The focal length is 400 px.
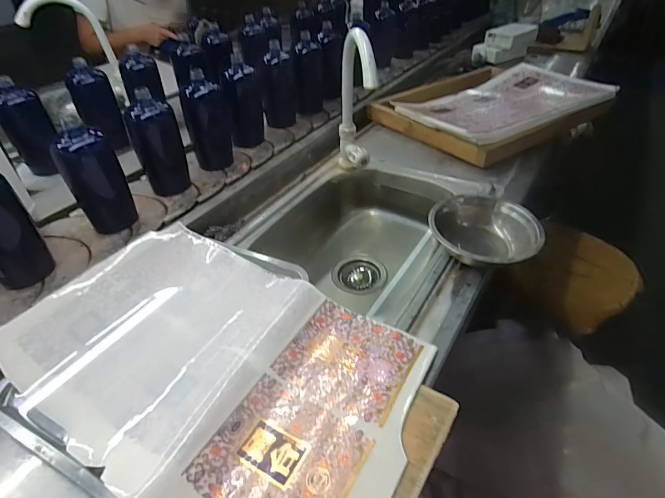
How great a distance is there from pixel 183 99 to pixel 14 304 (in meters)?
0.456

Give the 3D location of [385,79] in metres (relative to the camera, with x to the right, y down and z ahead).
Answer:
(0.171, -0.548, 1.283)

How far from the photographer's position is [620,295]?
882 mm

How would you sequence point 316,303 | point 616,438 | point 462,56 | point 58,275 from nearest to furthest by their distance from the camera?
point 316,303 < point 58,275 < point 616,438 < point 462,56

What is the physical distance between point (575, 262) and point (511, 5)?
142.7cm

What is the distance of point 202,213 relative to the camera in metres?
0.707

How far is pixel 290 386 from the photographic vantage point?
459 mm

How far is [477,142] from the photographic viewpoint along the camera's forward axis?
0.841 metres

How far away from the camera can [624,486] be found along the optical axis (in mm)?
728

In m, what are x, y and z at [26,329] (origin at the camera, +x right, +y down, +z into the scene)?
(-0.391, 0.104, 0.509)

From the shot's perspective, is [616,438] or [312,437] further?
[616,438]

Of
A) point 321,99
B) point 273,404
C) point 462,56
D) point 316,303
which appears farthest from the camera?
point 462,56

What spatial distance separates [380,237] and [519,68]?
2.588 ft

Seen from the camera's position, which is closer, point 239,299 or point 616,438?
point 239,299

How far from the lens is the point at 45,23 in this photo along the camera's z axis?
148.6 cm

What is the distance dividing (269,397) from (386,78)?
3.722ft

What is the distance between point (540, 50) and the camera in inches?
61.74

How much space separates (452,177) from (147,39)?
139.4 cm

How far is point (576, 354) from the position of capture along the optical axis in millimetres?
868

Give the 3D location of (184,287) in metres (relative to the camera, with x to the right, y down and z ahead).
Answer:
(-0.222, 0.058, 0.596)

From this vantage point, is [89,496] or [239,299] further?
[239,299]

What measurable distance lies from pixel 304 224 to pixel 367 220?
0.144 metres

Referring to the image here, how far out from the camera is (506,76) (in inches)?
47.52
